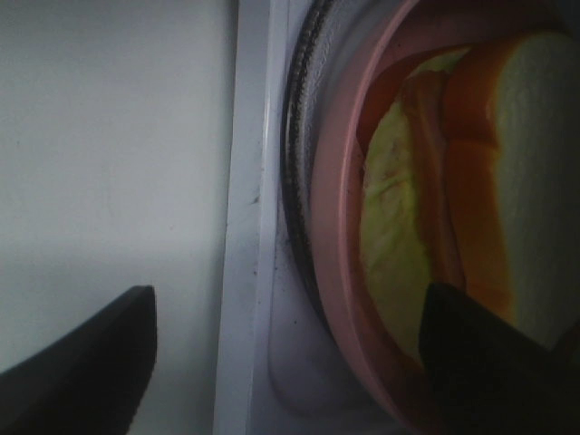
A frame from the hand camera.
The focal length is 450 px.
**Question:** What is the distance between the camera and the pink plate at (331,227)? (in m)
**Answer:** 0.151 meters.

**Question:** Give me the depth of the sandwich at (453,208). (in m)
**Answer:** 0.182 meters.

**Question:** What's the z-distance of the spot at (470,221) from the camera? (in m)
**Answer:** 0.181 meters.

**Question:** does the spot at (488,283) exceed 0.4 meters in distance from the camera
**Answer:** No.

